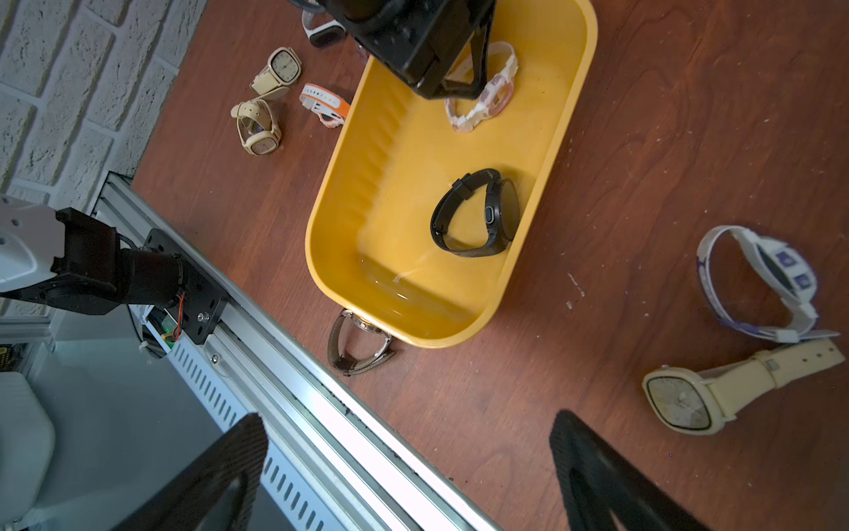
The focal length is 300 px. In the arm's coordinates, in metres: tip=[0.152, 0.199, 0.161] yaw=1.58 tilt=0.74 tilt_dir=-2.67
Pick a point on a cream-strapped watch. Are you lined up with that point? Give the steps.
Cream-strapped watch: pixel (261, 140)
Where the gripper would land if it went straight down: (487, 365)
Gap right in the image ≈ -0.250 m
Gap up in the image ≈ 0.225 m
Image right, in the arm's axes = (cos(yaw), sin(yaw)) = (cos(1.58), sin(1.58)) = (-0.009, 1.000)
Image up, in the arm's axes = (-sin(yaw), cos(yaw)) = (-1.000, -0.009)
Move = gap right × image right + gap up × image up = -0.250 × (-0.009, 1.000) + 0.225 × (-1.000, -0.009) = (-0.223, -0.252) m
New position = tip + move = (0.152, 0.199) + (-0.223, -0.252) = (-0.071, -0.053) m
Length of the move = √((-0.223)² + (-0.252)²) = 0.337 m
Lined up (within 0.02 m)? 0.337 ≥ 0.02, so no
